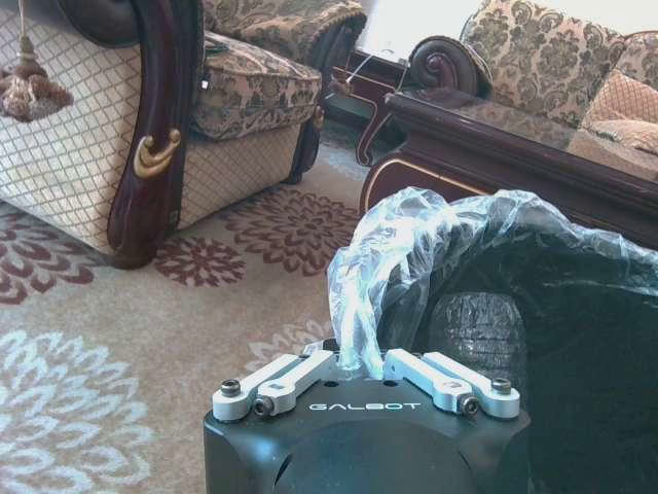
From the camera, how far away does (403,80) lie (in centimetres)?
180.9

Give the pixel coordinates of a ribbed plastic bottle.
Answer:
[478,324]

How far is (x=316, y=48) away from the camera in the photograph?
4.136 ft

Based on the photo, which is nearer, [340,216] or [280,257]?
[280,257]

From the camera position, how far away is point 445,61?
66.05 inches

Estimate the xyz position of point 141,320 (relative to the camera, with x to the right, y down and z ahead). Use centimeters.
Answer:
(-36.3, 12.9, 77.1)

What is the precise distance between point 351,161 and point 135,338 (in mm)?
1565

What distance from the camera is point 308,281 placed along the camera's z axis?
104.5 cm

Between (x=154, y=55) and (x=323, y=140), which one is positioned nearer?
(x=154, y=55)

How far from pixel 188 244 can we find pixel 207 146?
0.256 meters

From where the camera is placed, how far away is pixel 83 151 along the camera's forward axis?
2.460ft

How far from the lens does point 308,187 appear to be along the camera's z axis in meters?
1.598

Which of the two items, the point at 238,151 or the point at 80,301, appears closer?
the point at 80,301

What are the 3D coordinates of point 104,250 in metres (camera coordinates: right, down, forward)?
(-0.456, -0.005, 0.811)

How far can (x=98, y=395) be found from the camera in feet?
2.017

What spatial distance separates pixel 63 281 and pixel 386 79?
5.166 ft

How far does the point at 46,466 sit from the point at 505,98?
2.304 m

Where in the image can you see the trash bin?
[576,341]

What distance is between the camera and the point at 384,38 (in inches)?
99.24
